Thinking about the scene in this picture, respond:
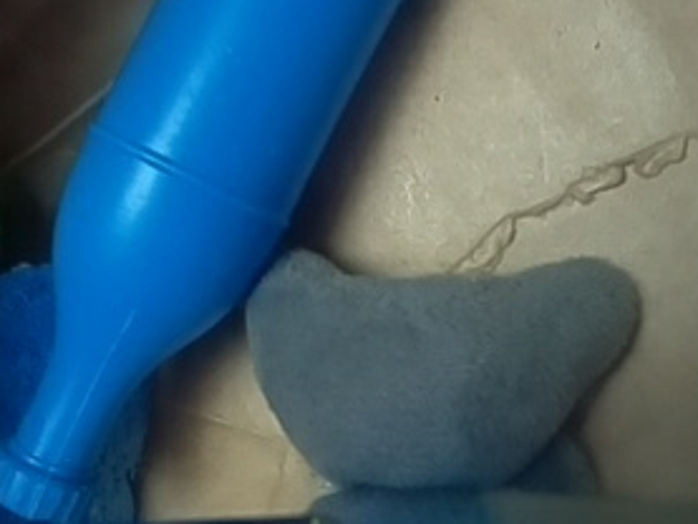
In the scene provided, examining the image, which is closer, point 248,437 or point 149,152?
point 149,152

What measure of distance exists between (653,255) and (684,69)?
0.096ft

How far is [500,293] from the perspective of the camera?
12.7 centimetres

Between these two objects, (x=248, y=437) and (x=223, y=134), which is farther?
(x=248, y=437)

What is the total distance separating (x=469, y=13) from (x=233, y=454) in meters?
0.087

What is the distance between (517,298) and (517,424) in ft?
0.063

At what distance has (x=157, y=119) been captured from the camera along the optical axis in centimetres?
12.1

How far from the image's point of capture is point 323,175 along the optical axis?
0.145 metres

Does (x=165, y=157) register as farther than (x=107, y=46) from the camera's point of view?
No

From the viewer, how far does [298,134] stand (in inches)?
4.86

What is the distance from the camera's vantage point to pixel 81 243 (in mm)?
125

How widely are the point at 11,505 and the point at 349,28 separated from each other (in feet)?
0.293

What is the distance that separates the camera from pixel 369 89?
142mm

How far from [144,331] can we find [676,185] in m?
0.085

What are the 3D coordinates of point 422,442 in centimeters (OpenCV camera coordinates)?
(1.1, 2.7, 12.4)

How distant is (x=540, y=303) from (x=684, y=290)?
23 mm

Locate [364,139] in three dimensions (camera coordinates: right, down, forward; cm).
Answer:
(0.3, -2.1, 14.3)

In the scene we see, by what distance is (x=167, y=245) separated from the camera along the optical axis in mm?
122

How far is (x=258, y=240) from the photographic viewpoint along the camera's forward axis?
127 millimetres

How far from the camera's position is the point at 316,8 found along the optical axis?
0.390 feet

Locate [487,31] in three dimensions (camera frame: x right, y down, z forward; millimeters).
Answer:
(23, -38, 136)
